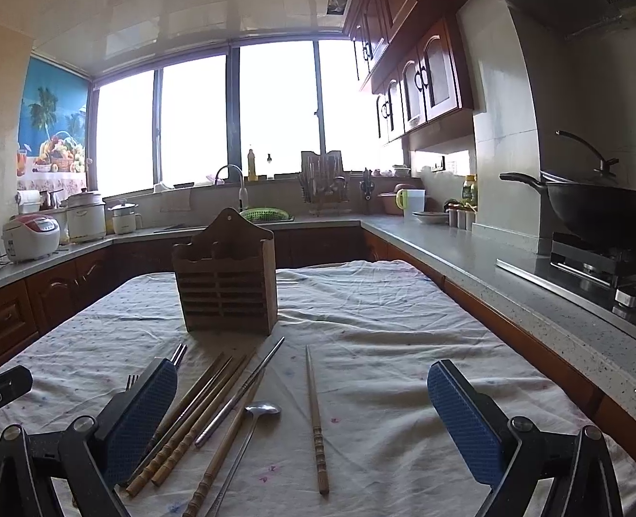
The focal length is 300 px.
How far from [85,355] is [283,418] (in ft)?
1.069

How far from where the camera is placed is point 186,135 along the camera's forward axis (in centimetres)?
205.6

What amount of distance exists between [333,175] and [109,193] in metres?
1.898

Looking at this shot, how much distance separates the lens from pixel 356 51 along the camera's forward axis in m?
1.757

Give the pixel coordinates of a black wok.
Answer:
(606, 216)

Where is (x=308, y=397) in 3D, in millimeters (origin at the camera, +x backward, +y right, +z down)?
(-282, -9, 141)

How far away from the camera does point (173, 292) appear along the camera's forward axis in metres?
0.627

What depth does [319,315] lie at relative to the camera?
481mm

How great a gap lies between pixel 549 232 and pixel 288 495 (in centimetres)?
82.6

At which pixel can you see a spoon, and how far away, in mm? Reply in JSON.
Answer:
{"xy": [241, 455], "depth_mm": 200}

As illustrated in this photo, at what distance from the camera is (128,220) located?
1.660 m

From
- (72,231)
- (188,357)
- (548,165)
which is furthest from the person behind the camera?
(72,231)

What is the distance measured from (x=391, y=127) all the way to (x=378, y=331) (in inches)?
62.73

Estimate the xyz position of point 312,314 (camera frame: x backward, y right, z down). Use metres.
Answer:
(-0.490, -0.008, 0.092)

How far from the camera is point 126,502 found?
13.0 cm

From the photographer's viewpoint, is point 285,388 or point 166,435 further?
point 285,388

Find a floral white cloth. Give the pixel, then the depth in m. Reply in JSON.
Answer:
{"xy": [392, 328], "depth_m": 0.427}

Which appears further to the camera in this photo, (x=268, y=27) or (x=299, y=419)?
(x=268, y=27)

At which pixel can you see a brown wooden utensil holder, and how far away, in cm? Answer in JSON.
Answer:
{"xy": [226, 279], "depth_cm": 41.4}

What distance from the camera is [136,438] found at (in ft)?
0.209

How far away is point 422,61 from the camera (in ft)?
3.522
